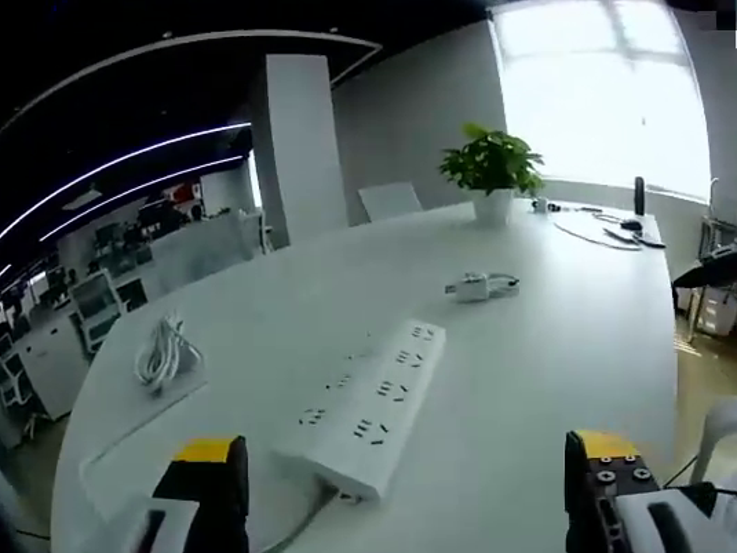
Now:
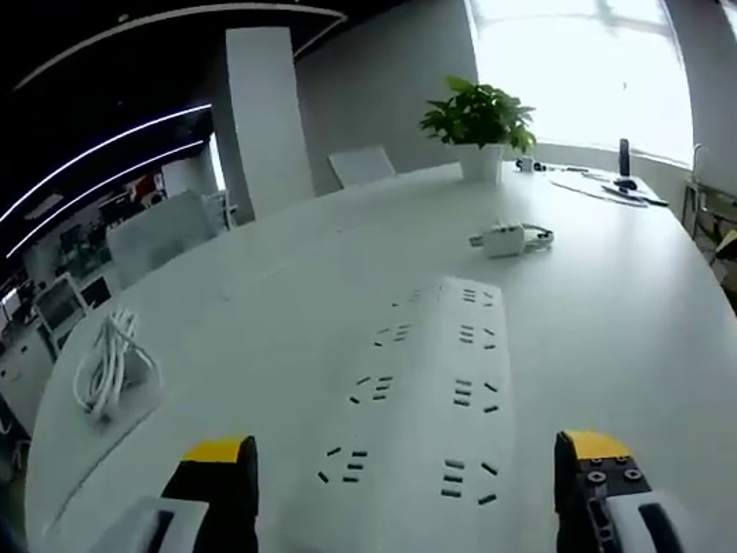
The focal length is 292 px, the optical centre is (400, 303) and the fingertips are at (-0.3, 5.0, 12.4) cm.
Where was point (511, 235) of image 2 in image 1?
[476, 285]
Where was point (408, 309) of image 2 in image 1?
[375, 338]
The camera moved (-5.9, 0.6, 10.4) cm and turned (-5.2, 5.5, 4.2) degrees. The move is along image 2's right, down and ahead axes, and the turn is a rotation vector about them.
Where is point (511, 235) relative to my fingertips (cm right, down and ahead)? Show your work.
Same point in image 1: (476, 285)
Lens distortion: too large to triangulate
Depth by eye ≈ 31.0 cm
Right of the camera ≈ 12.7 cm
Down from the camera ≈ -7.8 cm
Offset = (right, down, depth) - fingertips = (12.7, -7.8, 31.0) - (-0.3, 5.0, 12.4) = (13.0, -12.8, 18.6) cm
Between the fingers? no
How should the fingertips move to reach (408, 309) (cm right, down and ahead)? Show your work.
Same point in image 1: (375, 338)
Lens distortion: small
With the camera's turn undone = (375, 338) rotated by (5.2, -5.5, -4.2) degrees = (348, 314)
Disparity in x = 348 - 408 = -60 px
Pixels from centre = 348 - 400 = -52 px
Depth = (focal length · move right - pixels from centre · move ahead) / disparity = (292 · (-5.9) - (-52) · 10.4) / (-60) = (-1722.8 - (-540.8)) / (-60) = -1182 / (-60) = 19.7 cm
Right of the camera = (x - centre x) · depth / focal length = (408 - 400) · 19.7 / 292 = 0.5 cm
Down from the camera = (y - centre y) · depth / focal length = (309 - 303) · 19.7 / 292 = 0.4 cm
Offset = (right, down, depth) - fingertips = (0.5, 0.4, 19.7) - (-0.3, 5.0, 12.4) = (0.8, -4.6, 7.3) cm
Between the fingers? no
